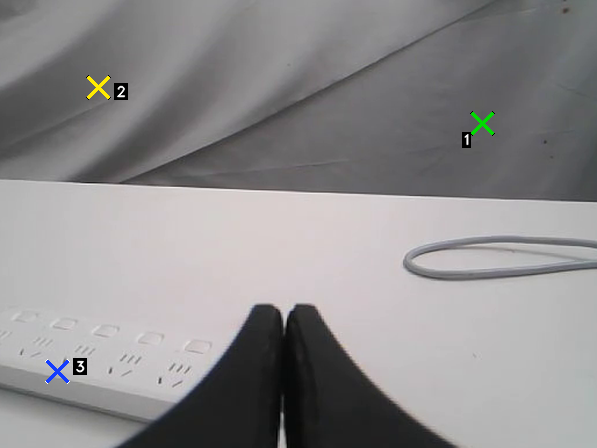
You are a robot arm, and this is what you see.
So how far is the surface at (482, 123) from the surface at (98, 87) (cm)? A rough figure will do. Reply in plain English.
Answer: Around 81 centimeters, point to point.
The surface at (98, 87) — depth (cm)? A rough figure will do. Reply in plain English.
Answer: About 122 centimeters from the camera.
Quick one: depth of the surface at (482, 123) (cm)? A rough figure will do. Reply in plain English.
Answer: Somewhere near 117 centimeters.
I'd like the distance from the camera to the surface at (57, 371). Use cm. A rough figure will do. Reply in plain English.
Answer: Close to 40 centimeters.
